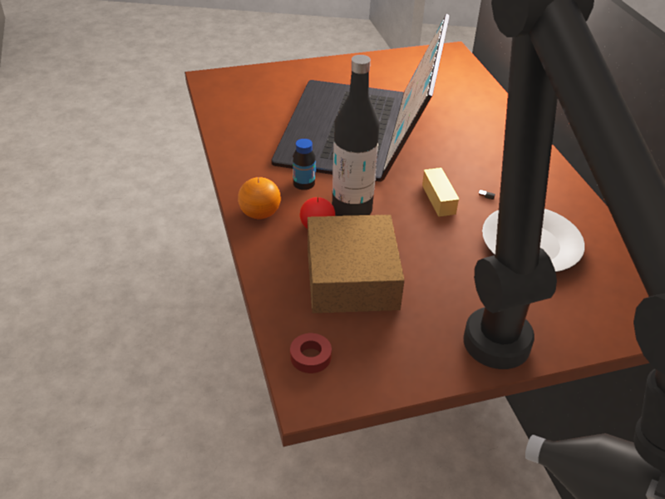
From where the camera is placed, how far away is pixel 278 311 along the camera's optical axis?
3.770 feet

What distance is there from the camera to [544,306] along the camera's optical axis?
117.4cm

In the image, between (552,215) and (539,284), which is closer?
(539,284)

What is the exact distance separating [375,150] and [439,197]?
6.47 inches

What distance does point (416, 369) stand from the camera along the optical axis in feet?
3.514

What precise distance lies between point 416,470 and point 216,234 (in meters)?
1.102

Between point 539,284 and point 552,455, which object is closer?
point 552,455

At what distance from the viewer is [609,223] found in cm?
133.4

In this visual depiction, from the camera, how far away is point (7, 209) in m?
2.608

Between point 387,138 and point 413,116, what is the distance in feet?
0.597

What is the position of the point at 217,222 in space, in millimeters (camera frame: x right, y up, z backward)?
(-410, 96, -2586)

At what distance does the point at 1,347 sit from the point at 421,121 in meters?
1.417

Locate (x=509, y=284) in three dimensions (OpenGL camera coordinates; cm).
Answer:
(23.8, -4.7, -97.2)

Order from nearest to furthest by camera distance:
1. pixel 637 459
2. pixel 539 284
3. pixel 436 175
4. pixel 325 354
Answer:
1. pixel 637 459
2. pixel 539 284
3. pixel 325 354
4. pixel 436 175

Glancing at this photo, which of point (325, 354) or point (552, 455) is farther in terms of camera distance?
point (325, 354)

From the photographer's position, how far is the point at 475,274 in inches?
40.66

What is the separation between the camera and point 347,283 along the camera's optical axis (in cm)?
110.7

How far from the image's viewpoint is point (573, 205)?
1370 millimetres

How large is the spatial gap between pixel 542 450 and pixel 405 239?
1.680 feet

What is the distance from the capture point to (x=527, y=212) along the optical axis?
93.0 centimetres

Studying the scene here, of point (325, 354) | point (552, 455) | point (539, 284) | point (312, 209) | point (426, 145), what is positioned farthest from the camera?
point (426, 145)

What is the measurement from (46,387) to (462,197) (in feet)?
4.367

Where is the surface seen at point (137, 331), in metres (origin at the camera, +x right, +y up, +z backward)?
(-0.591, -0.248, -2.201)
